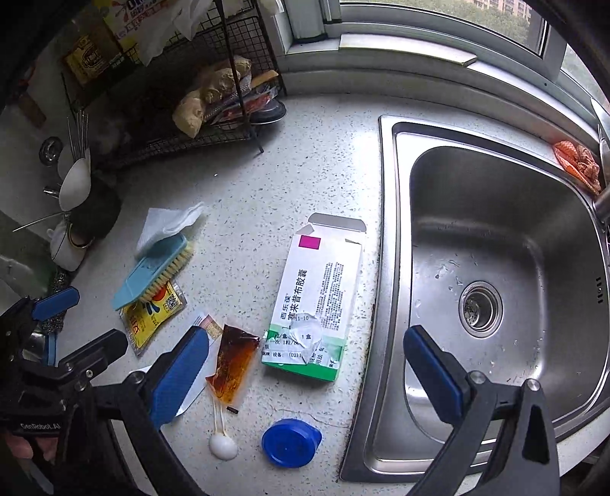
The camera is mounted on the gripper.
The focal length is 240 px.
**Question:** What distance separates the steel sink seen at (496, 244) from the camera (meters)?
**Answer:** 0.350

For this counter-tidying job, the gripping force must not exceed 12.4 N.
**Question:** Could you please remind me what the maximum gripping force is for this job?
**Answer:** 12.4 N

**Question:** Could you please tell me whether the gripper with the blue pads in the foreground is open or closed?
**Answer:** It is open.

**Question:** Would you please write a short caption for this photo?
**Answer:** A gripper reaches over a speckled kitchen counter with assorted small items beside a sink.

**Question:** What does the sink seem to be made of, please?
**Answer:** The sink seems to be made of stainless steel.

